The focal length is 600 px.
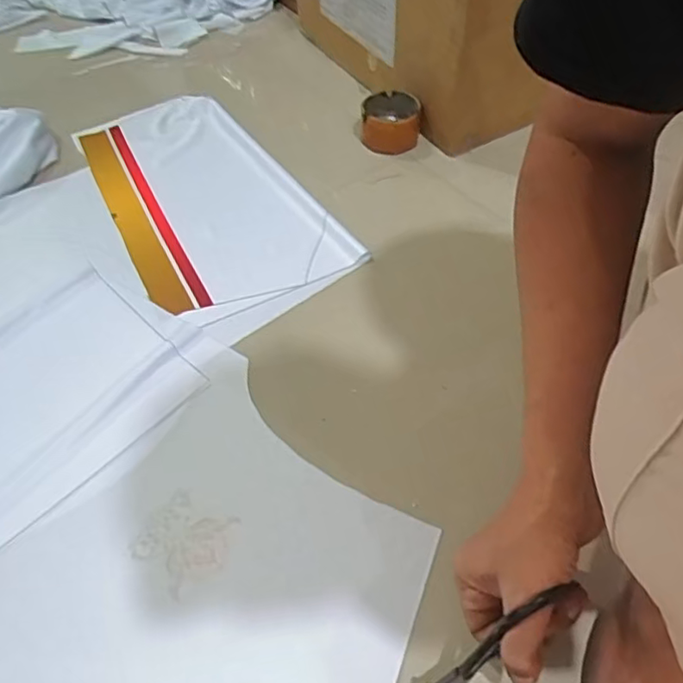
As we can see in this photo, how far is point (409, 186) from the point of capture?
0.777 meters

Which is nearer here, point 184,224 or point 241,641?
point 241,641

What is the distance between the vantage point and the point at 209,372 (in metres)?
0.597

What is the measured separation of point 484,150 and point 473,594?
23.73 inches

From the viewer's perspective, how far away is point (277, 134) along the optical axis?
41.36 inches

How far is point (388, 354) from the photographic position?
2.025 ft

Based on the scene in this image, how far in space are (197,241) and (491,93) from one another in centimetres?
41.9

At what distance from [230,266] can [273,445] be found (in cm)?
23.4

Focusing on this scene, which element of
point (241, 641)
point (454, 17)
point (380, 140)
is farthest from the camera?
point (380, 140)

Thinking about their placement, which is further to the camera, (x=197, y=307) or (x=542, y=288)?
(x=197, y=307)

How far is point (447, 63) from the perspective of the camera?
0.746m

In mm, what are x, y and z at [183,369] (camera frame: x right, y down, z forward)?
(-157, 28, 595)

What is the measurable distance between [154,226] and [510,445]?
483 mm

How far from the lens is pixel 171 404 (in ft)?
1.888

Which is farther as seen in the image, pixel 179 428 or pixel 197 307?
pixel 197 307

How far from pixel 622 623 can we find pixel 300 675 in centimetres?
23.3

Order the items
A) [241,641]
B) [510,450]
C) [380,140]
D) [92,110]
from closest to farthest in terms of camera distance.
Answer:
[241,641]
[510,450]
[380,140]
[92,110]

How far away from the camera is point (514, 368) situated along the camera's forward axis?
0.597 meters

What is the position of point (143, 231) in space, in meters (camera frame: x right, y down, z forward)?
(-0.241, -0.134, 0.729)

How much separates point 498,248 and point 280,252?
0.254m

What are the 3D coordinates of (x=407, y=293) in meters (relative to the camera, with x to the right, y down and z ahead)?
(0.073, -0.053, 0.665)

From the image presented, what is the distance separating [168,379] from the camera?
59.0 centimetres

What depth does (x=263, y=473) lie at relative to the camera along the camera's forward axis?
0.532m
